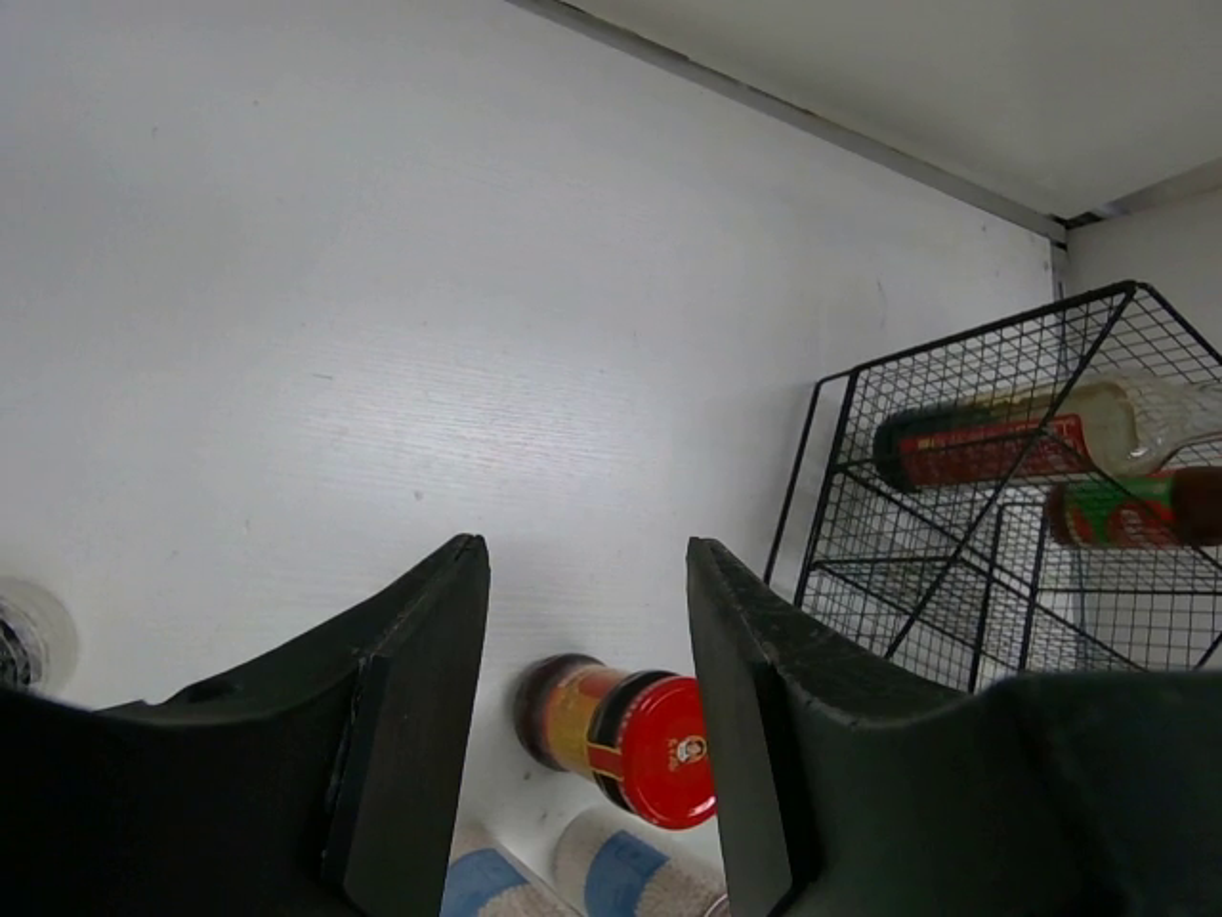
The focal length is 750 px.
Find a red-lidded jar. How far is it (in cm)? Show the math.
Location: (625, 730)
Endpoints: (607, 795), (631, 673)
Size in pixels = sqrt((631 - 607)^2 + (795 - 673)^2) = 124 px
Actual size: about 5.4 cm
Depth = focal length * actual size / size in pixels = 750 * 5.4 / 124 = 32.7 cm
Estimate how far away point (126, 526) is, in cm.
34.9
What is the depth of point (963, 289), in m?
0.693
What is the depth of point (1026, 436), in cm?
43.3
